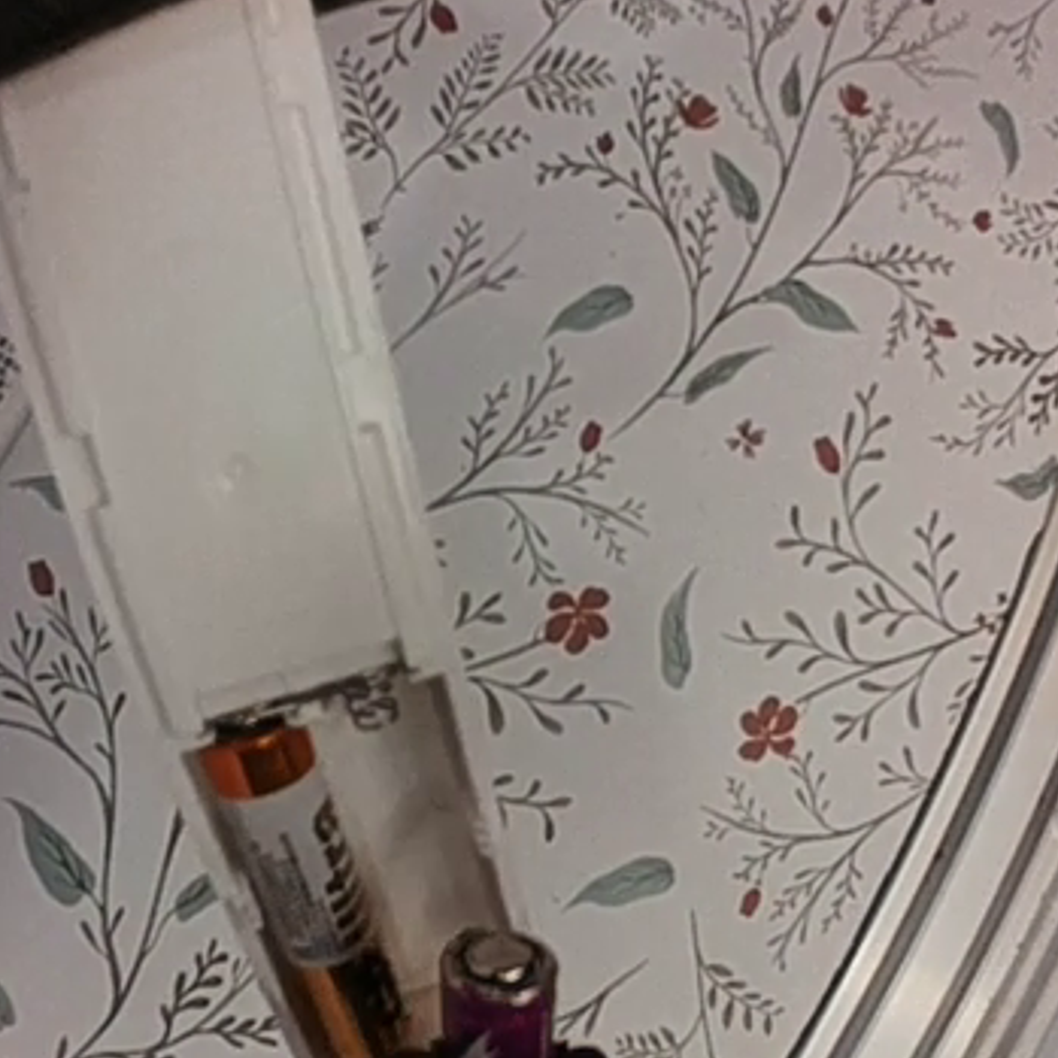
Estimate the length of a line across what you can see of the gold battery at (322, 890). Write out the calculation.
True size ≈ 1.0 cm
Edges: (263, 915), (359, 876)
Size in the image = √((359 − 263)² + (915 − 876)²) = 104 px
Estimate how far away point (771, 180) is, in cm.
28.6
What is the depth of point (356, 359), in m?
0.080
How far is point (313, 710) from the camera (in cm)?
9.0
